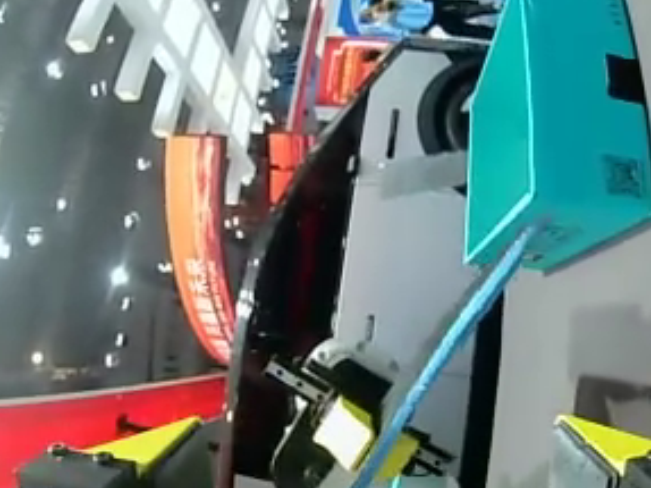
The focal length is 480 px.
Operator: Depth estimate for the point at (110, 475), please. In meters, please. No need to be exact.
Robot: 0.08 meters, roughly.
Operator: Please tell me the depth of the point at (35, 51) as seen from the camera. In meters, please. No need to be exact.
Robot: It's roughly 5.24 meters from the lens.
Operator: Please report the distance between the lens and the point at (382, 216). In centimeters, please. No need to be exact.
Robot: Estimated at 279 centimeters.
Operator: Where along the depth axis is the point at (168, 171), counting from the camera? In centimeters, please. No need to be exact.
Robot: 737 centimeters or so.
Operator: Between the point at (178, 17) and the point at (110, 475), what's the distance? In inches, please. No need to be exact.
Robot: My estimate is 332 inches.
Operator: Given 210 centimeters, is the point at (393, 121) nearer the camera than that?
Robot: No
